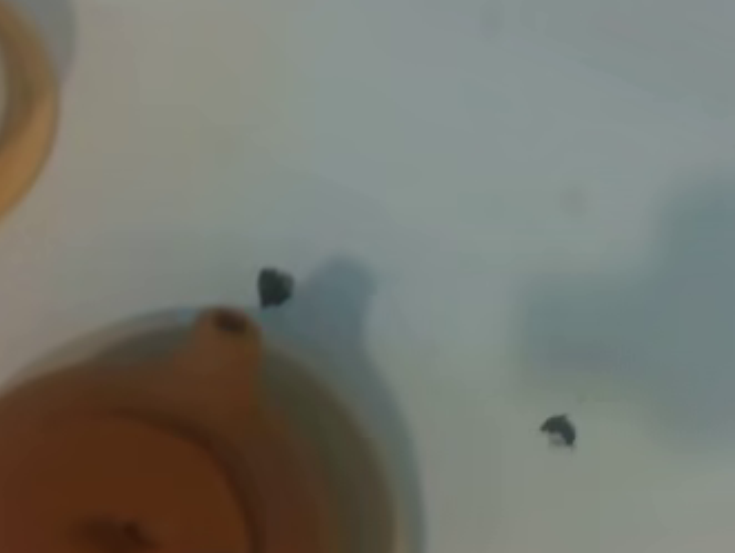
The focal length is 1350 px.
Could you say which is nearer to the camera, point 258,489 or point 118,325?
point 258,489

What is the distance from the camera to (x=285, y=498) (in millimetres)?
264

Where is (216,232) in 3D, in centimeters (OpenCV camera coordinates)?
(-3.6, -1.1, 33.1)

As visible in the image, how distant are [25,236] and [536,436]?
0.13 metres

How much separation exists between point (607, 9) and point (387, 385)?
4.31 inches

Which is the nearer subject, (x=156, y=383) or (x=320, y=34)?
(x=156, y=383)

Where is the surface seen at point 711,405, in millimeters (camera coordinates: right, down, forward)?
(81, 31, 316)

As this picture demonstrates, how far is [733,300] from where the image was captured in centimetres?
32.1

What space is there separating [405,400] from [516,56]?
9.0 centimetres

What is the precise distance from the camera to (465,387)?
0.32 meters

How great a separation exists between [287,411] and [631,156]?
0.11 metres

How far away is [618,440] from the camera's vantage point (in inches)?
12.44

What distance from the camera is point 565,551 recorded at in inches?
12.28

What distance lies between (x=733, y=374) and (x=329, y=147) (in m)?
0.11

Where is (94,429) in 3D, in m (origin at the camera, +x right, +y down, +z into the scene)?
(-0.050, 0.028, 0.256)

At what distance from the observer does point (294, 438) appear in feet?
0.92

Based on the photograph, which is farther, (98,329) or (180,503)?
(98,329)

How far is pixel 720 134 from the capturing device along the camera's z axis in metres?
0.33

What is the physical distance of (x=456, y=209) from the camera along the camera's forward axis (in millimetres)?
329

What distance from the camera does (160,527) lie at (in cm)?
24.7

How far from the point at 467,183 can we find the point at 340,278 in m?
0.04
